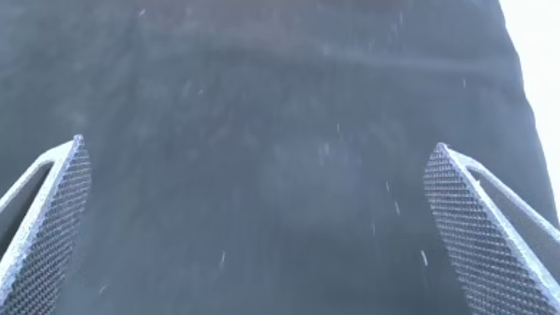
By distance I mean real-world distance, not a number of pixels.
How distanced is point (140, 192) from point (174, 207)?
2.6 cm

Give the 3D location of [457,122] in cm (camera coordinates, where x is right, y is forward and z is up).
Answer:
(13.8, 38.9, 2.7)

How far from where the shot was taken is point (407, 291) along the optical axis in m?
0.309

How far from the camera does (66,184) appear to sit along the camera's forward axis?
109 millimetres

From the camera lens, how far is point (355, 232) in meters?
0.323

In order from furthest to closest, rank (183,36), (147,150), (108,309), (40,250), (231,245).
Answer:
(183,36) > (147,150) > (231,245) > (108,309) > (40,250)

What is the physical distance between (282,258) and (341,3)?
24.4 centimetres

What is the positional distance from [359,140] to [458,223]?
9.57 inches

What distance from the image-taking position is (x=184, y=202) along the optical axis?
30.8cm

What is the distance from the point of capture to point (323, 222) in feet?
1.059

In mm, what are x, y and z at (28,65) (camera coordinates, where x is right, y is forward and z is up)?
(-191, 336, 70)

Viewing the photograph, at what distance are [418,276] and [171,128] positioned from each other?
7.76 inches

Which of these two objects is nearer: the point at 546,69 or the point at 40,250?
the point at 40,250

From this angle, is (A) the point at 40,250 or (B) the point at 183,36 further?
(B) the point at 183,36

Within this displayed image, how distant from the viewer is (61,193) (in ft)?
0.347

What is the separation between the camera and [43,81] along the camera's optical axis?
0.332 meters

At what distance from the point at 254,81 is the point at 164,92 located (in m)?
0.071

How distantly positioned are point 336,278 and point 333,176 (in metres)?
0.074

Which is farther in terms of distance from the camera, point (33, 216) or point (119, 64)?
point (119, 64)

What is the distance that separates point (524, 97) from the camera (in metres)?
0.416

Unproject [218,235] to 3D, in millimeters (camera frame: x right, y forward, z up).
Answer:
(-40, 302, -51)

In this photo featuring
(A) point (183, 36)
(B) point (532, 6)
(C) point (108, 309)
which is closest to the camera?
(C) point (108, 309)

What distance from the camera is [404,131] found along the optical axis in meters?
0.375
